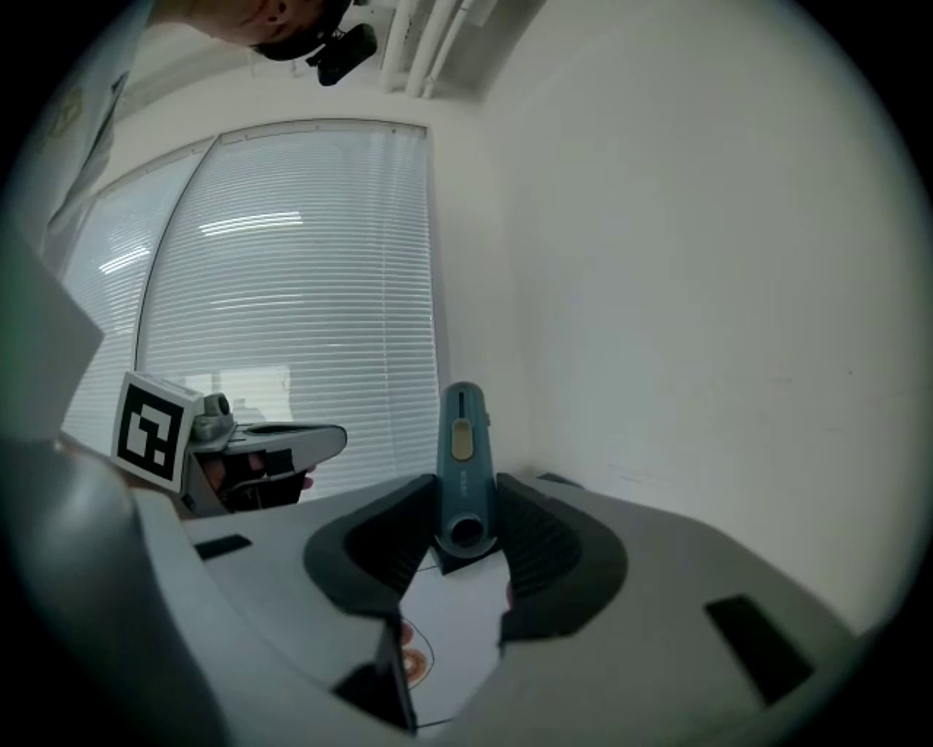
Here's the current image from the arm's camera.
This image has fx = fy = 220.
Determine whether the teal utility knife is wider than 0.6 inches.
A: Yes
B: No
A
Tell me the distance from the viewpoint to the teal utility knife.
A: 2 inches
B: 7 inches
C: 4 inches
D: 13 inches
C
